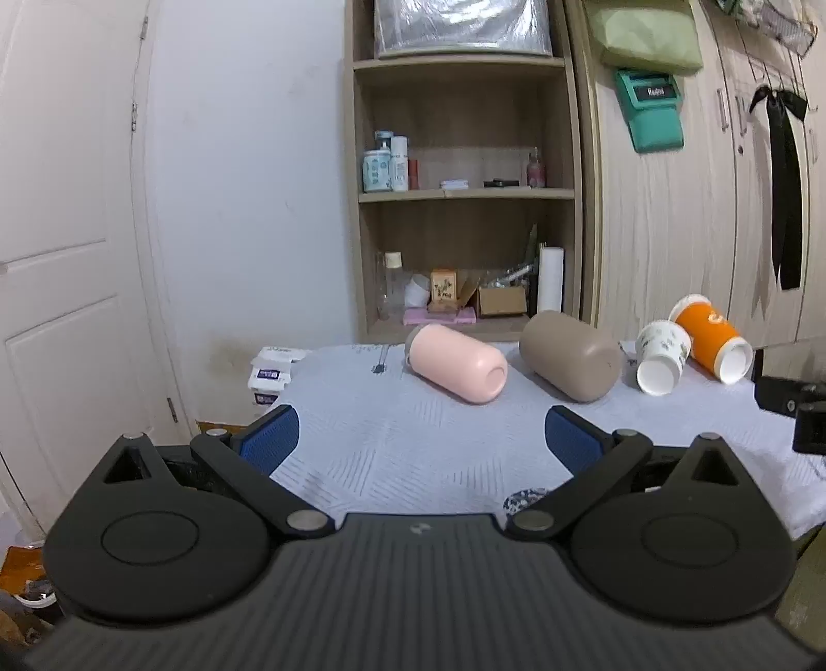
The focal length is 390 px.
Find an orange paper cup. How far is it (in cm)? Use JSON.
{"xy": [721, 350], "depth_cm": 35.4}
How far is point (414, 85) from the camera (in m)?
0.826
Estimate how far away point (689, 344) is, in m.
0.379
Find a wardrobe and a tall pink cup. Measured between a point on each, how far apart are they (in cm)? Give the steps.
Wardrobe: at (675, 224), depth ≈ 65.5 cm
Tall pink cup: at (471, 369), depth ≈ 35.7 cm
Offset across the image ≈ 54.1 cm
Depth offset = 65.5 - 35.7 = 29.8 cm
Total distance = √(offset across the image² + depth offset²) = √(54.1² + 29.8²) = 61.8 cm
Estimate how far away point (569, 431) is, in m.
0.117
